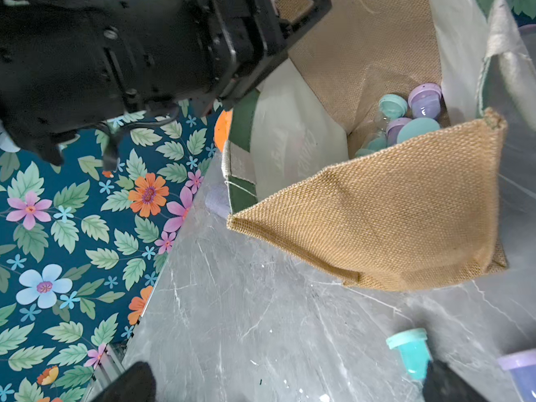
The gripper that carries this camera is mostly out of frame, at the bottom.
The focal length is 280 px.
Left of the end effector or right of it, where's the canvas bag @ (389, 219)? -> Right
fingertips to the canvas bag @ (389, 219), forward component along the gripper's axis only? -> Approximately 13.0 cm
